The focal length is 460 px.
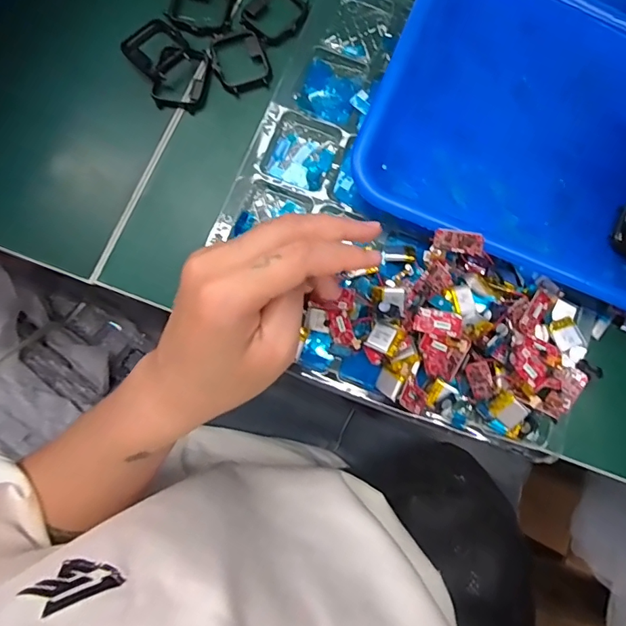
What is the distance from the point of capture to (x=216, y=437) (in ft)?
1.49

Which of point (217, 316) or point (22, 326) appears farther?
point (22, 326)

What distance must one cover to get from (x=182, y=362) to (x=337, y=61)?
23.6 centimetres

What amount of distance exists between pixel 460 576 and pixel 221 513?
20.2cm

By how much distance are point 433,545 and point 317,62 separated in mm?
388

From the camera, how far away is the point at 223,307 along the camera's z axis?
8.11 inches

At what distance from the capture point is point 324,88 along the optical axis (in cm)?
31.3

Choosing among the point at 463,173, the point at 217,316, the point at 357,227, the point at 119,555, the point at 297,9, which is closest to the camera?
the point at 217,316

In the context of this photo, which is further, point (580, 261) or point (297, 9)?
point (297, 9)

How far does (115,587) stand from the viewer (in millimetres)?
241

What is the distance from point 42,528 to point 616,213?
1.371 feet

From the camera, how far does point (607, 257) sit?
281 millimetres

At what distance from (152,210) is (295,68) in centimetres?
14.0

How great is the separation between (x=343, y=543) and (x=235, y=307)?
0.661ft

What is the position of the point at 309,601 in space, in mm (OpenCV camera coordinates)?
(3, 150, 276)

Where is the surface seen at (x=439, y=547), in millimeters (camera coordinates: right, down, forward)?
(106, 183, 389)

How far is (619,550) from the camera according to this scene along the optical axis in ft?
2.12

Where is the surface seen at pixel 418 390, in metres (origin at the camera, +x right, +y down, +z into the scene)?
(0.066, 0.044, 0.280)

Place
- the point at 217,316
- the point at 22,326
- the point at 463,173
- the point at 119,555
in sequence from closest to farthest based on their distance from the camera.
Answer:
the point at 217,316
the point at 119,555
the point at 463,173
the point at 22,326

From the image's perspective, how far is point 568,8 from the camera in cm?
29.9

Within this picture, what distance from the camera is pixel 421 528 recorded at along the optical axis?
1.290 feet

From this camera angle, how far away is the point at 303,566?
30.0 centimetres

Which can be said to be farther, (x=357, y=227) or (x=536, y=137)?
(x=536, y=137)
